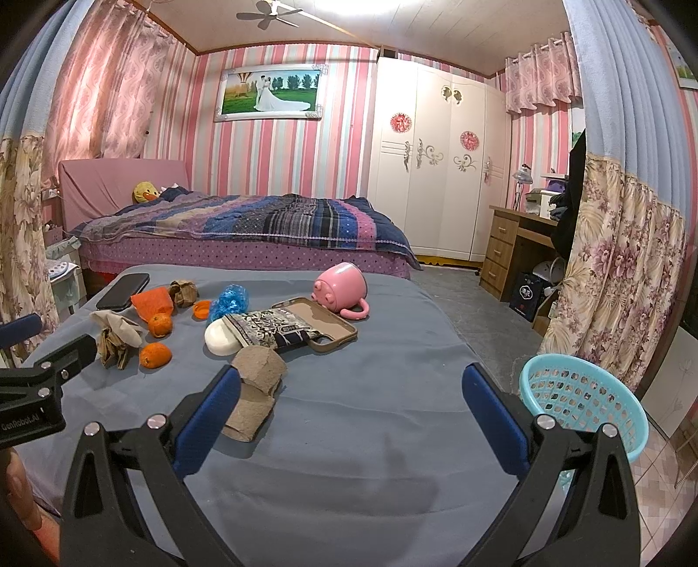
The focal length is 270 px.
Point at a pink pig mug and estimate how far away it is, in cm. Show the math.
Location: (340, 288)
Edge pixels: (320, 274), (367, 303)
Apparent size = sqrt((367 - 320)**2 + (303 - 274)**2) = 55 px
Actual size ~ 9.4 cm
Depth = focal length * actual size / apparent size = 270 * 9.4 / 55 = 46.1 cm
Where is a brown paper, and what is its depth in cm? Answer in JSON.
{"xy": [253, 408], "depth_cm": 21.8}
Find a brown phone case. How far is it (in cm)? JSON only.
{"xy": [333, 327], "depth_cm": 40.5}
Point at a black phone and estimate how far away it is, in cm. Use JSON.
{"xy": [129, 284], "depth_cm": 42.4}
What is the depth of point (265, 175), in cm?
290.5
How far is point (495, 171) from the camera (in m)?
2.444
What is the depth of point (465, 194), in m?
2.529
